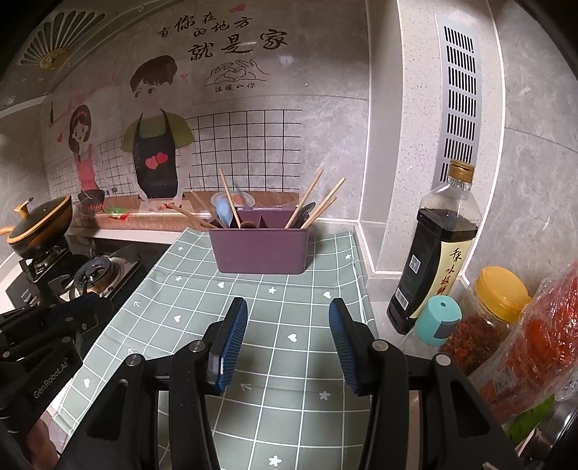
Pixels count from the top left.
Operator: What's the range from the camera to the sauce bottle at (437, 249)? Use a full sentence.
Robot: The depth at the sauce bottle at (437, 249) is 22 centimeters.
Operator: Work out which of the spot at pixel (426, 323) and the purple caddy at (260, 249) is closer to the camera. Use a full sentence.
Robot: Between the spot at pixel (426, 323) and the purple caddy at (260, 249), the one more in the foreground is the spot at pixel (426, 323).
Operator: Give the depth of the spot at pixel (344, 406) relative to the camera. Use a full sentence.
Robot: In camera coordinates, the spot at pixel (344, 406) has a depth of 21 centimeters.
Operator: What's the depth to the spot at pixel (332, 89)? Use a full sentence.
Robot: The spot at pixel (332, 89) has a depth from the camera of 38 centimeters.
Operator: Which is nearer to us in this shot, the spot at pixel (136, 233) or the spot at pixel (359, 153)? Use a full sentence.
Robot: In the comparison between the spot at pixel (136, 233) and the spot at pixel (359, 153), the closer to the camera is the spot at pixel (359, 153).
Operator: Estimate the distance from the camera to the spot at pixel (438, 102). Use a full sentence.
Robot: The camera is separated from the spot at pixel (438, 102) by 20 centimeters.
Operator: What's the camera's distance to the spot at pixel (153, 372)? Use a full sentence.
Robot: The estimated depth of the spot at pixel (153, 372) from the camera is 6 centimeters.
